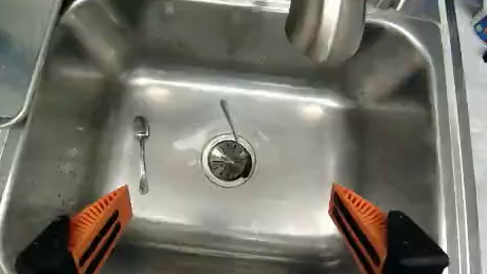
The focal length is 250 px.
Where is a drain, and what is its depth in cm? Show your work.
Location: (229, 160)
Opposite edges: (202, 160), (254, 160)
Apparent span = 254 - 202 = 52 px
Actual span ≈ 10.9 cm
Depth = focal length × actual span / apparent span = 250 × 10.9 / 52 = 52.4 cm
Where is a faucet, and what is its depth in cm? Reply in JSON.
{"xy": [325, 21], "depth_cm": 15.5}
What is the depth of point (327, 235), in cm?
48.7
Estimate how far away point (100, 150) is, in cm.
49.1
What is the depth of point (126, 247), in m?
0.449
